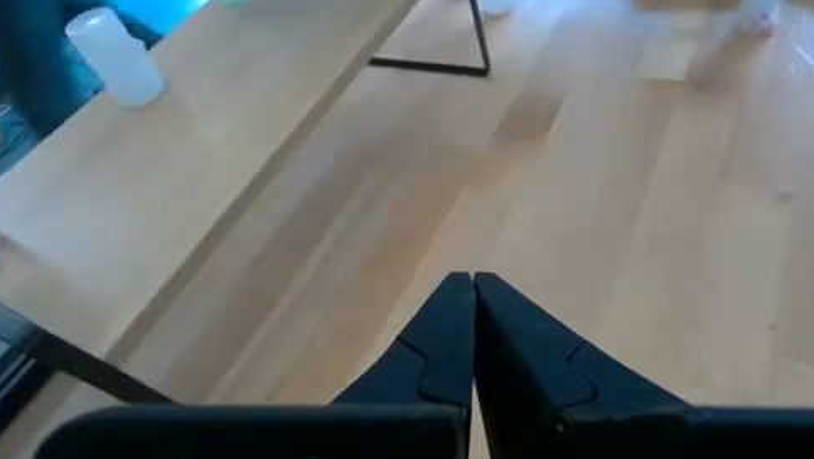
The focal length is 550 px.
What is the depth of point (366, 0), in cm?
41.0
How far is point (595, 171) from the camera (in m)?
0.444
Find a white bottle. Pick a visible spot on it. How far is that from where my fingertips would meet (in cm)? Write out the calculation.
Where the fingertips would meet: pixel (469, 306), depth ≈ 11.0 cm
White bottle: pixel (117, 56), depth ≈ 36.2 cm
Forward = object depth - fingertip depth = 36.2 - 11.0 = 25.2 cm
Right of the fingertips ≈ -21.2 cm
Down from the fingertips ≈ -12.2 cm
Distance = √(forward² + right² + down²) = √(25.2² + (-21.2)² + (-12.2)²) = 35.1 cm
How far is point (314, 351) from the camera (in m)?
0.396
